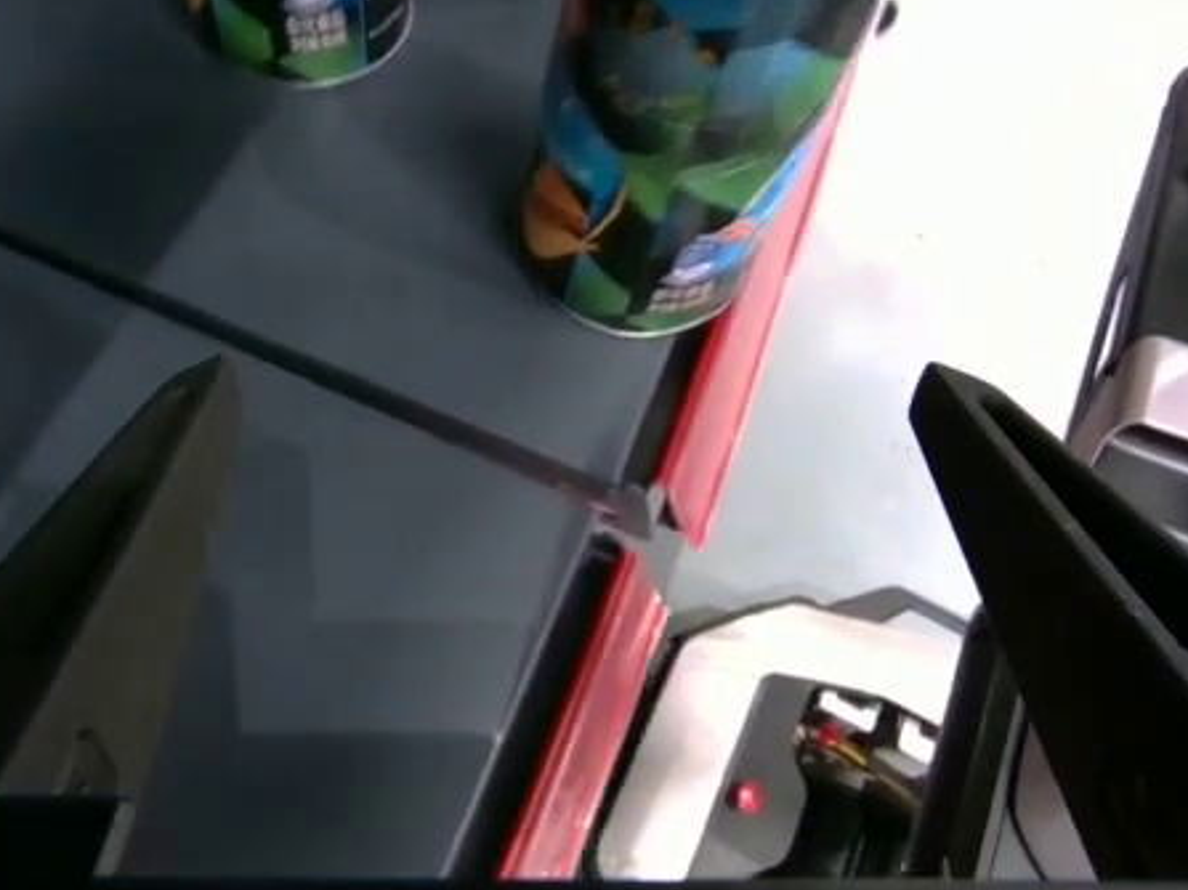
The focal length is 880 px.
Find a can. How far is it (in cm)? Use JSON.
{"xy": [716, 25], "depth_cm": 15.5}
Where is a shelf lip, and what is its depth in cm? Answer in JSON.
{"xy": [716, 405], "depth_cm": 24.4}
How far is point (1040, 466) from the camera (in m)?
0.11
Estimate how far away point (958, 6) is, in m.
1.62
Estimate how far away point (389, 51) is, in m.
0.27
